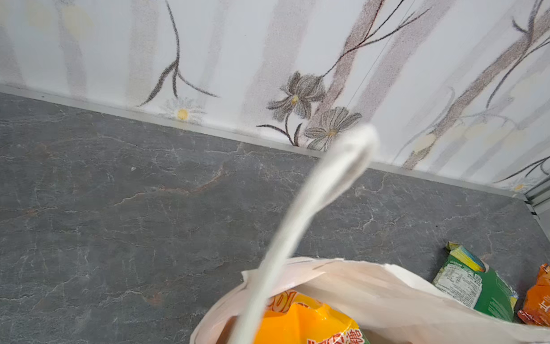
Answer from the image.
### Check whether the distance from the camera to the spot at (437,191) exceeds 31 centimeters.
Yes.

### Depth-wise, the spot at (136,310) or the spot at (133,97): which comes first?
The spot at (136,310).

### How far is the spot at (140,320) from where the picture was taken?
30.9 centimeters.

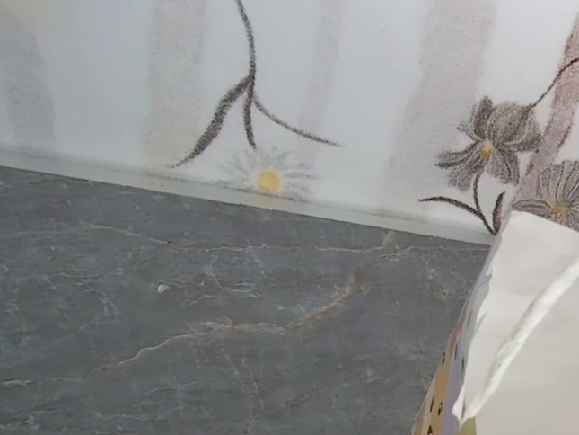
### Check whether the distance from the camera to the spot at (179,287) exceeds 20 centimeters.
Yes.

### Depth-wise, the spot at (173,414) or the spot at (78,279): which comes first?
The spot at (173,414).

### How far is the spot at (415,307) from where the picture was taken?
50.0 centimeters.

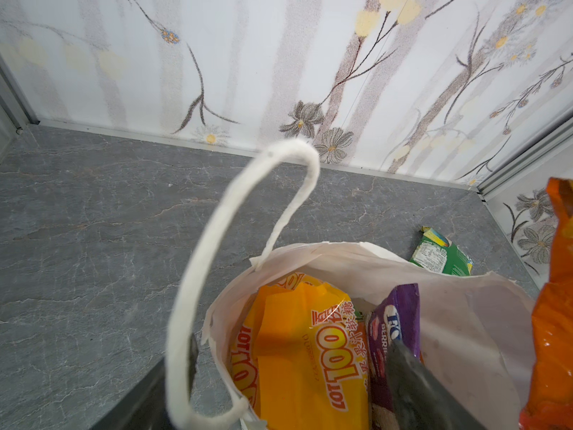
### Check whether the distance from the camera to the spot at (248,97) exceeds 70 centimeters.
No.

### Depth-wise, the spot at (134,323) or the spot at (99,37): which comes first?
The spot at (134,323).

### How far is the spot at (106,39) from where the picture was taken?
36.7 centimeters.

